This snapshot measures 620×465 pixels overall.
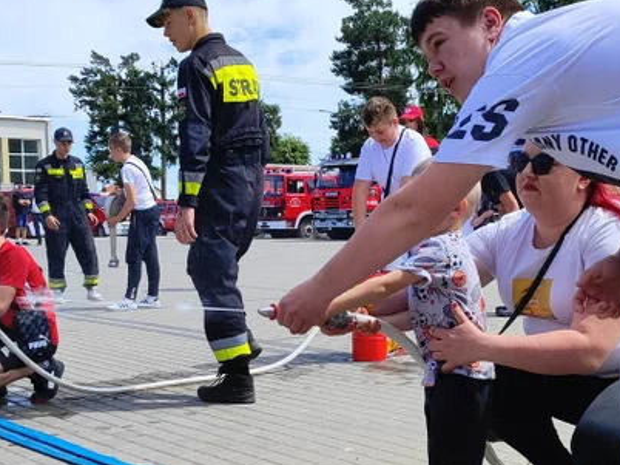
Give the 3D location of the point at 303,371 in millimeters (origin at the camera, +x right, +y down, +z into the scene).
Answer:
(-49, 1010, 7663)

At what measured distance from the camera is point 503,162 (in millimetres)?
2336

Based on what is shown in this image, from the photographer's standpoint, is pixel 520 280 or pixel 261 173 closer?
pixel 520 280

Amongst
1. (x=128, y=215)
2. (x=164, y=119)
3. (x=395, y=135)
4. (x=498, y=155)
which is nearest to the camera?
(x=498, y=155)

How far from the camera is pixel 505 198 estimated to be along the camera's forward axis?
822cm

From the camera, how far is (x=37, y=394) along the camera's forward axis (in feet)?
21.6

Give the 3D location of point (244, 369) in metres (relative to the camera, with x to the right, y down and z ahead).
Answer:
(-0.40, 0.84, 6.48)

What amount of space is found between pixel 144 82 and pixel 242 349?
67.1 meters

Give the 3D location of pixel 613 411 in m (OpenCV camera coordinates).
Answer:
(0.95, 0.56, 3.25)

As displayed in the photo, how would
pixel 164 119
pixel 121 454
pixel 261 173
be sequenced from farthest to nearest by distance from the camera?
1. pixel 164 119
2. pixel 261 173
3. pixel 121 454

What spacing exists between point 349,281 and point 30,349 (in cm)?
448

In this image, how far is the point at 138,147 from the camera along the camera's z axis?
234 ft

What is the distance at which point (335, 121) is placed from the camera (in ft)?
179

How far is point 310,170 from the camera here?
37.0 m

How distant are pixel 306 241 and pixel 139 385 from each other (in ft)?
86.3

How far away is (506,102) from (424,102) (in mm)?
49200

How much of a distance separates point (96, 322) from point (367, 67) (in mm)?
44299

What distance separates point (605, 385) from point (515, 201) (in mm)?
4134

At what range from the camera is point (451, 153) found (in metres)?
2.36

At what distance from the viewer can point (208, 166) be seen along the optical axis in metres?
6.46

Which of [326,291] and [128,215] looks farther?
[128,215]

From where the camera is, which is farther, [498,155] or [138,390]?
[138,390]

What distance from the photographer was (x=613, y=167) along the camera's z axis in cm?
249
